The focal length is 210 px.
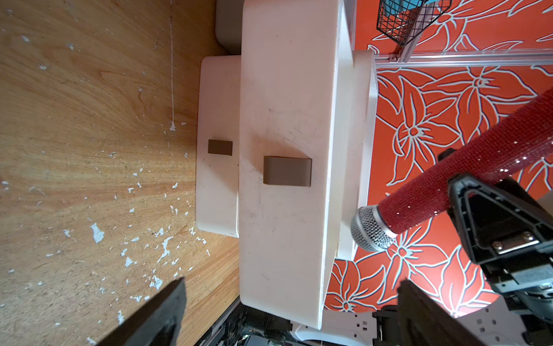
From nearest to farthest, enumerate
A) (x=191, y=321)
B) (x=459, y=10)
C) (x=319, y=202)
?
(x=319, y=202) < (x=191, y=321) < (x=459, y=10)

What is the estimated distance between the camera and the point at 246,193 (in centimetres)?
18.1

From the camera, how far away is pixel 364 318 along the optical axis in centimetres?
45.8

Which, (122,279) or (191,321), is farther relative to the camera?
(191,321)

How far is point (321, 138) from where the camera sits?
0.154 m

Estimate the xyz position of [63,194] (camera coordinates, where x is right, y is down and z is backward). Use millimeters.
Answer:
(-183, 17, -192)

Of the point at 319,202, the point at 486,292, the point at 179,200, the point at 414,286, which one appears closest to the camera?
the point at 414,286

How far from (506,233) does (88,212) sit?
1.273ft

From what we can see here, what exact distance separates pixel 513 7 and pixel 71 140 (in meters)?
0.872

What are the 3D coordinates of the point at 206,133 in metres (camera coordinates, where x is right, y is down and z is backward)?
(-0.107, -0.057, -0.331)

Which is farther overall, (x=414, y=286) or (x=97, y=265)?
(x=97, y=265)

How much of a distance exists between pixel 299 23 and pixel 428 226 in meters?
0.799

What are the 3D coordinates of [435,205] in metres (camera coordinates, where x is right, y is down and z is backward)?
(0.161, 0.031, -0.203)

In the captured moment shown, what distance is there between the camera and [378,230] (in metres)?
0.236

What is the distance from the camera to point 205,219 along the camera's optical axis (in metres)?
0.338

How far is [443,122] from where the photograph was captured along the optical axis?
687mm

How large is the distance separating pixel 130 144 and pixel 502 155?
364 mm

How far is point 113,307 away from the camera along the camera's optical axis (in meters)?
0.244

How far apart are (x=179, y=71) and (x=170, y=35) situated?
3.9 cm

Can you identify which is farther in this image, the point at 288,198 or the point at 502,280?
the point at 502,280

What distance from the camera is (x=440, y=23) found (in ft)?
1.806

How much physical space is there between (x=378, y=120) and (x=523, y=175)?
0.455 metres

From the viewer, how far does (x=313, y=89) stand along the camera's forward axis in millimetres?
152
